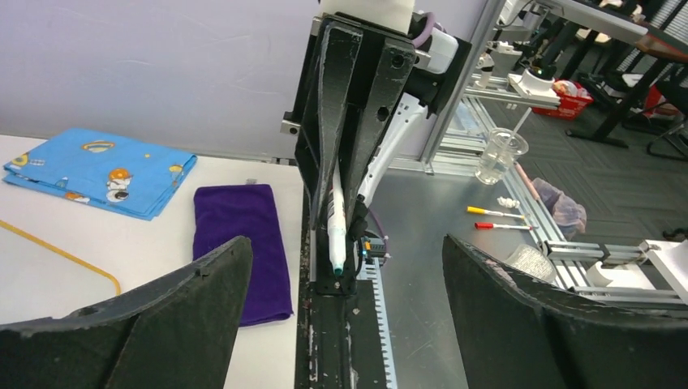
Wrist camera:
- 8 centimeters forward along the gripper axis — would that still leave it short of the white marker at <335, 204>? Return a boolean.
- False
